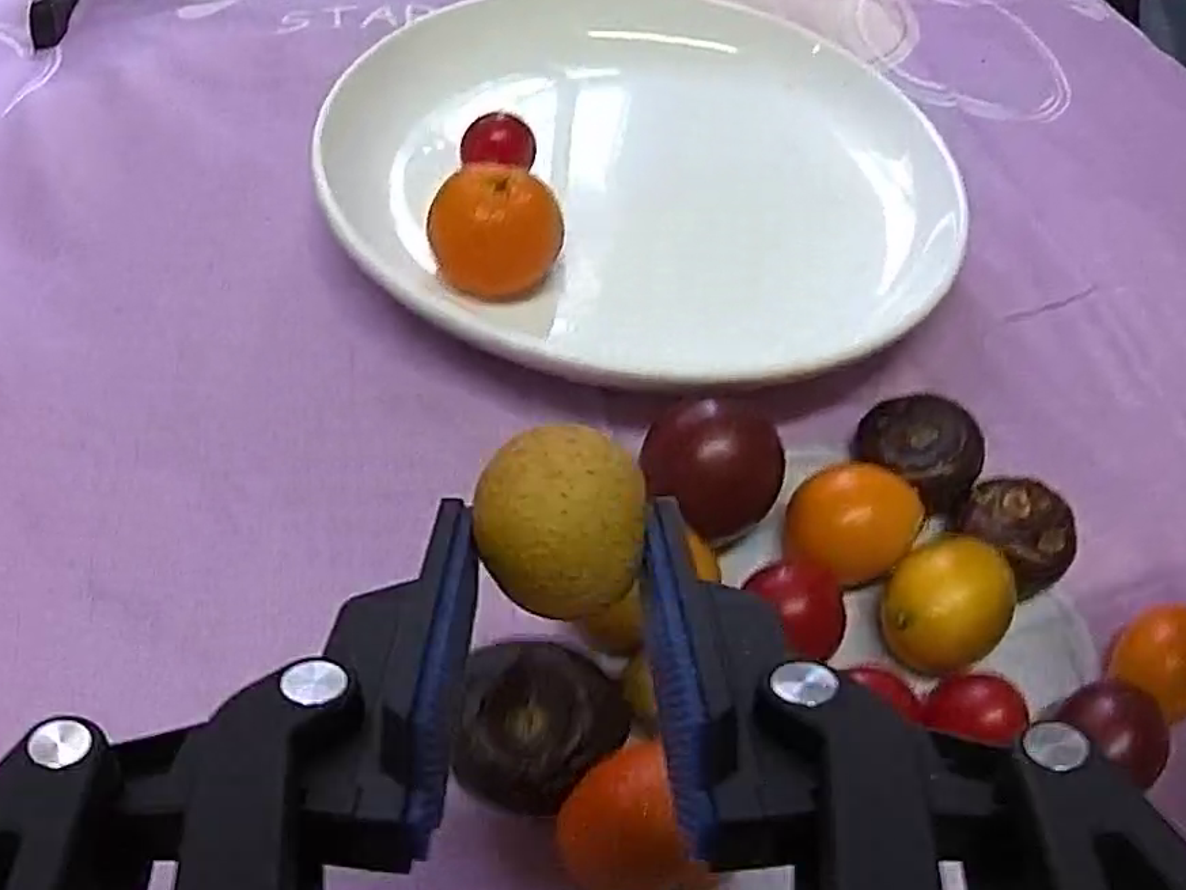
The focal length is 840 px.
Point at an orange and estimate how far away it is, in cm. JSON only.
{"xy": [495, 227], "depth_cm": 26.2}
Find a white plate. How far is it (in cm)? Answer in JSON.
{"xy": [766, 215], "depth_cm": 32.4}
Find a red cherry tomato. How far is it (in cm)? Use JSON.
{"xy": [811, 613], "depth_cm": 19.3}
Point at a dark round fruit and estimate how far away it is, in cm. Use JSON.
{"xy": [548, 718], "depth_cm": 17.6}
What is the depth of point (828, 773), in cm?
6.4
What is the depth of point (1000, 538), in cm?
21.3
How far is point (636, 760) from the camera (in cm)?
15.7
